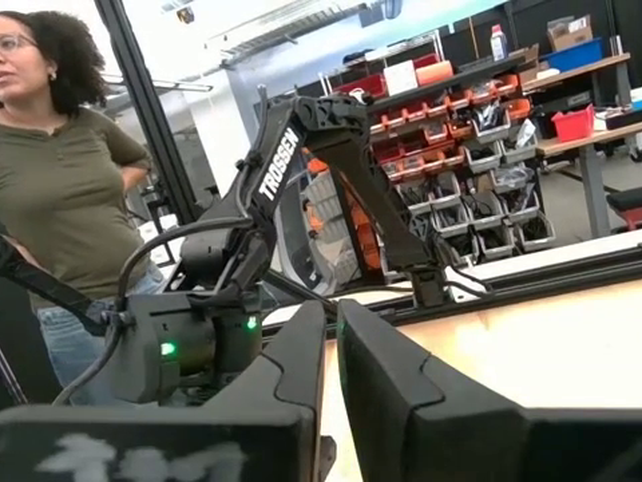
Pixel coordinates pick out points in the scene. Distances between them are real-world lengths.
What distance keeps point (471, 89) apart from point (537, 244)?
82.3cm

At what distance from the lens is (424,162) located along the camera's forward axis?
2100 millimetres

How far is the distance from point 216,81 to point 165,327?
4.815 meters

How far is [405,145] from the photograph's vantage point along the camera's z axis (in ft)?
7.033

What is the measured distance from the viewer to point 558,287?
66.9 centimetres

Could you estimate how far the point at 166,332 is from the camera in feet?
0.966

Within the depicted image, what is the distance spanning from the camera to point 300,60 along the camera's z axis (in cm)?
452.3

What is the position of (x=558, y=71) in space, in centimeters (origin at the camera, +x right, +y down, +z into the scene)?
(182.1, -130.6, 347.9)

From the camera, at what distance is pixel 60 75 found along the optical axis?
855 millimetres

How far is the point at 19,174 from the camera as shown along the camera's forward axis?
2.616 ft

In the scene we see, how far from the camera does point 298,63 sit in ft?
14.877

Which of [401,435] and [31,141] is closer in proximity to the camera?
[401,435]

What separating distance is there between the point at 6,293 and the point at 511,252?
8.218ft

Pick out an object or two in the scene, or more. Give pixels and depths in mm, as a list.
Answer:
- person (43,188): 812 mm

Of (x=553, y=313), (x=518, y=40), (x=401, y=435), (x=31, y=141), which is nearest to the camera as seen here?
(x=401, y=435)

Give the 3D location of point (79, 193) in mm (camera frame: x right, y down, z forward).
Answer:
(-500, -98, 852)

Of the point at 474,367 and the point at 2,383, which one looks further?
the point at 2,383

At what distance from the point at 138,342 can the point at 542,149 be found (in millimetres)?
2060
